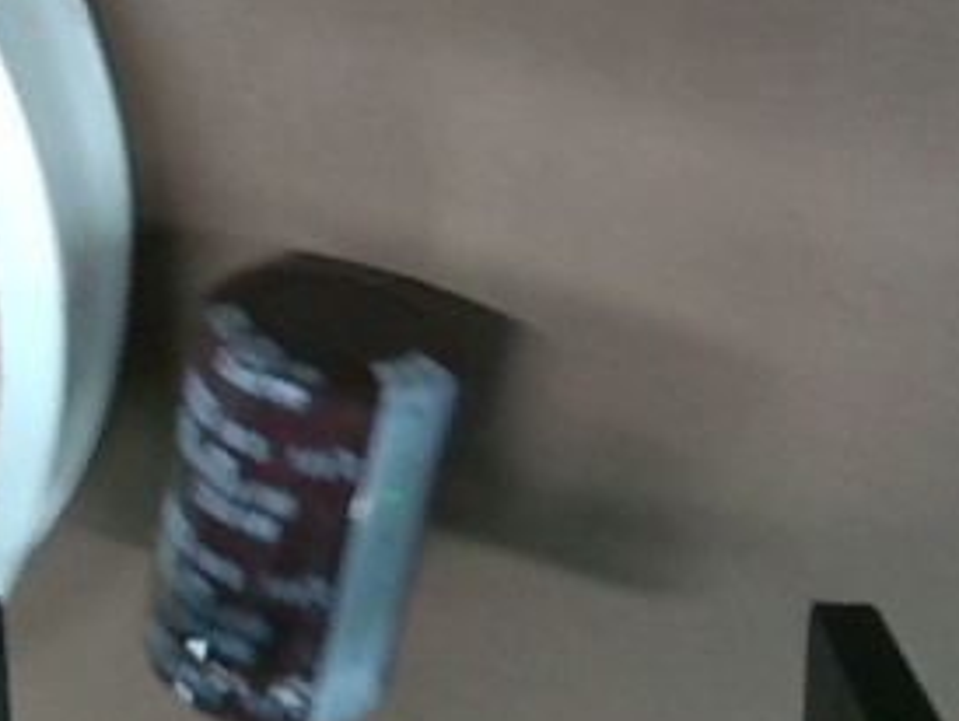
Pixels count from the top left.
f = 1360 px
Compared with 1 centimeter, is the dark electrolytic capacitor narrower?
no
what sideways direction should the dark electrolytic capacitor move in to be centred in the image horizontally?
right
